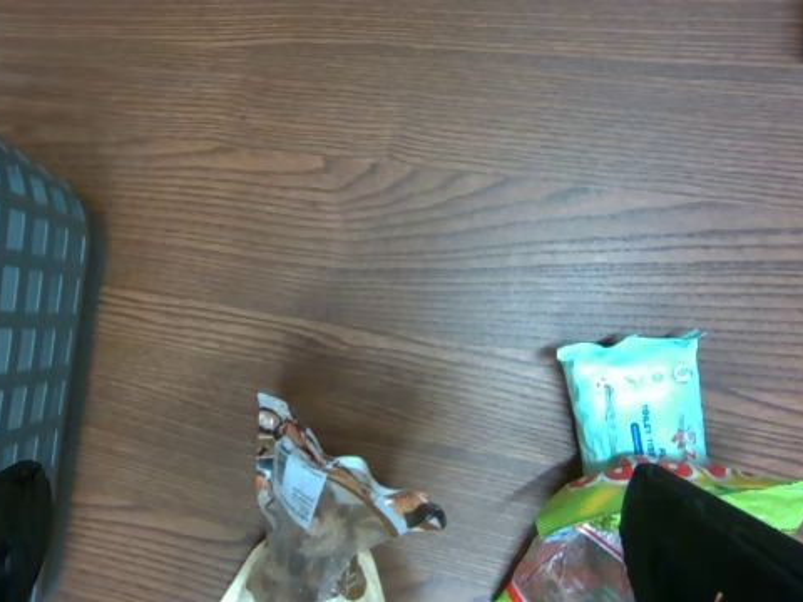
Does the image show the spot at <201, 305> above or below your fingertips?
The spot at <201, 305> appears above the fingertips in the image.
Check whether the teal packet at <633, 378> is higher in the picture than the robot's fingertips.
Yes.
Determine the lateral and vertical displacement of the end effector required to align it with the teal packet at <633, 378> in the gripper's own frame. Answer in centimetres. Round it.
The alignment correction needed for the teal packet at <633, 378> in the tool frame is 18 centimetres right and 11 centimetres down.
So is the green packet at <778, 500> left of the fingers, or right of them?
I'd say right.
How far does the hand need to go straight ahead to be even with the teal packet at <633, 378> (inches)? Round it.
Something like 8 inches.
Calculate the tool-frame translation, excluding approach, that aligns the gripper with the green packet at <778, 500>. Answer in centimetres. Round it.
The gripper should go 22 centimetres right and 13 centimetres down.
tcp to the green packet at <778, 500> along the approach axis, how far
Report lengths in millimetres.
Approximately 125 millimetres.
